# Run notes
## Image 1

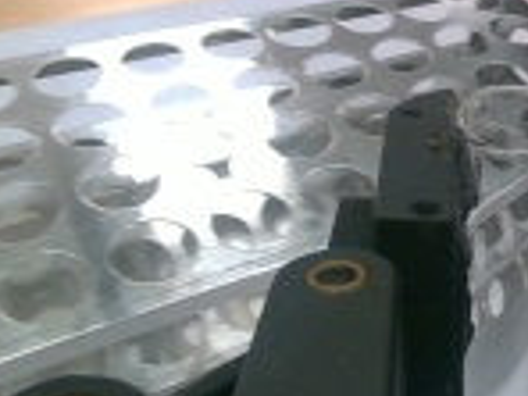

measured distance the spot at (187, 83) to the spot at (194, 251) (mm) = 63
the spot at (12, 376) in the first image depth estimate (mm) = 167
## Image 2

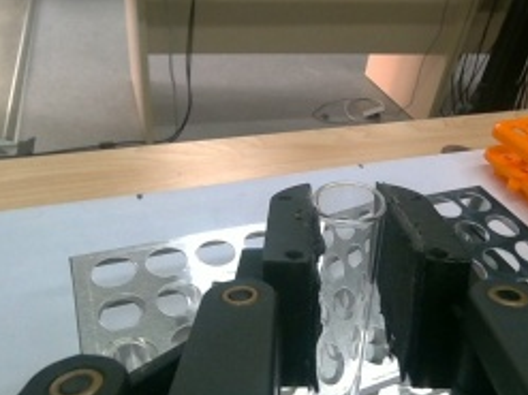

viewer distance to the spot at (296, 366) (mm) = 82
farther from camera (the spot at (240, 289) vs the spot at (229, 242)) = spot at (229, 242)
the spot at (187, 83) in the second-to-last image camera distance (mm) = 226
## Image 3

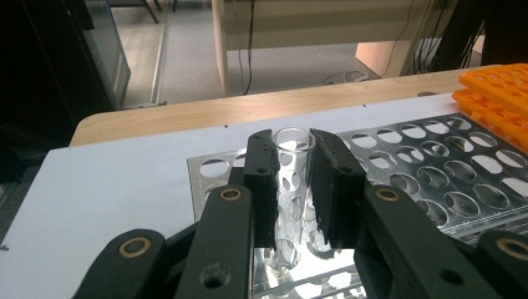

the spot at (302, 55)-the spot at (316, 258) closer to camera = spot at (316, 258)
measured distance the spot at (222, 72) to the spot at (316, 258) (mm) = 1605
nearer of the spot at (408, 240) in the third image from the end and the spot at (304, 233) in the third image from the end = spot at (408, 240) in the third image from the end
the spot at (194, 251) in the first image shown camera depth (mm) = 182
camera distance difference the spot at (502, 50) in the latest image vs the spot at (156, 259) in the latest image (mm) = 1100
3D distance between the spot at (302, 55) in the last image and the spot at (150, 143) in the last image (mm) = 2144
